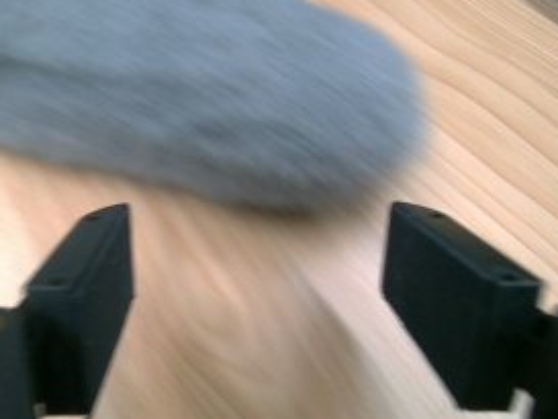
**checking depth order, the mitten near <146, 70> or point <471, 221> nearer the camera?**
mitten near <146, 70>

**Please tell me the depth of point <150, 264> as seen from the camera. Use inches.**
4.9

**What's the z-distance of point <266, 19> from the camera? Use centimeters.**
12.5

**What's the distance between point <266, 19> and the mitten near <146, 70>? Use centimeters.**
3.7

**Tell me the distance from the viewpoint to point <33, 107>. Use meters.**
0.125

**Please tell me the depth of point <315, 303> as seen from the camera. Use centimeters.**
12.6

